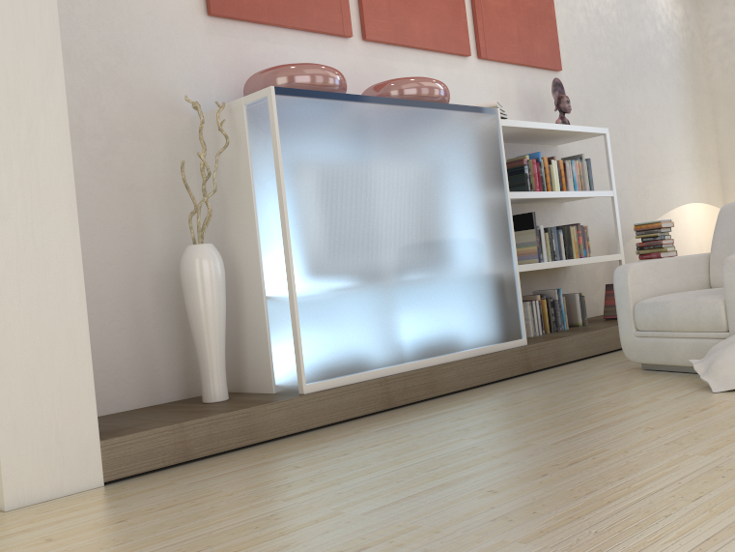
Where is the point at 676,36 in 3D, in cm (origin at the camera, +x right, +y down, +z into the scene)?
(297, -230, 811)

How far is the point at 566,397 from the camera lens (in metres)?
3.94

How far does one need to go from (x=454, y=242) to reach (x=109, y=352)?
1.86m

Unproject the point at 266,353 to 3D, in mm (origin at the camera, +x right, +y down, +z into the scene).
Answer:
(-473, 360, 4026)

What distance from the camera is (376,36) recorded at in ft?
17.3

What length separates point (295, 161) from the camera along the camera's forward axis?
12.8 feet

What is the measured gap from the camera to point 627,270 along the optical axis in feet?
15.1

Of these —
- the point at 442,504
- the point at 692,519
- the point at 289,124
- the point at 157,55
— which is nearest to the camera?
the point at 692,519

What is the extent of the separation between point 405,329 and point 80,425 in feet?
5.68

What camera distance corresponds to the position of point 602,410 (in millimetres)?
3518

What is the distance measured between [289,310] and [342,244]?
0.43m

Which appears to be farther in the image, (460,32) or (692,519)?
(460,32)

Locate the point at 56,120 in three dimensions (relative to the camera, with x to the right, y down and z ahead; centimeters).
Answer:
(-114, -57, 313)

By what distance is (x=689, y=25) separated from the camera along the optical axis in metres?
8.31

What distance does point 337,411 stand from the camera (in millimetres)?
3930

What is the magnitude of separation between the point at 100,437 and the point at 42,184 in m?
0.96

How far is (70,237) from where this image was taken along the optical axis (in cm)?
314

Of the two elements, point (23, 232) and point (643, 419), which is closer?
point (23, 232)

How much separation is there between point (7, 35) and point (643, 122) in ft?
19.2

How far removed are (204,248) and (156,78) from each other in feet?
3.16

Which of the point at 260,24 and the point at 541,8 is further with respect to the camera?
the point at 541,8

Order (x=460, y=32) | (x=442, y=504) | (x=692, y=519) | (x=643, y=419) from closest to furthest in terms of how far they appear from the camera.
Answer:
(x=692, y=519)
(x=442, y=504)
(x=643, y=419)
(x=460, y=32)

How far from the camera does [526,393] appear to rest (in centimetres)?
420
